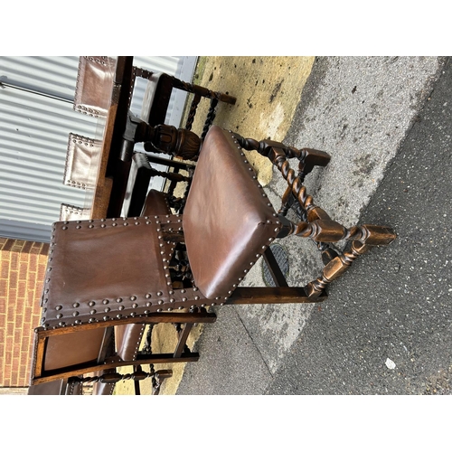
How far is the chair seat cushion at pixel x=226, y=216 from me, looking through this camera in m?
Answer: 1.42 m
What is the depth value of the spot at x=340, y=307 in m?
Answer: 1.80 m
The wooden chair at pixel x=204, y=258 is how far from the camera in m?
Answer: 1.54 m
